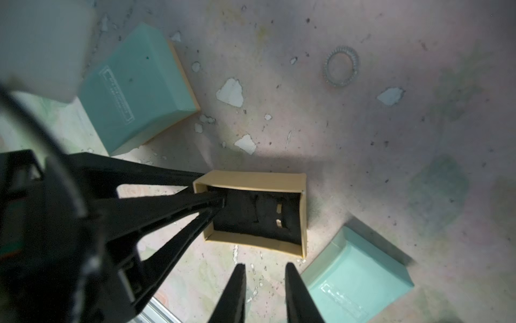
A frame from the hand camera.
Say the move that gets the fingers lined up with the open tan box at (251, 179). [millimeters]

7 mm to the left, 20 mm up

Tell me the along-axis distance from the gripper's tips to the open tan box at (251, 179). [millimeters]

53 mm

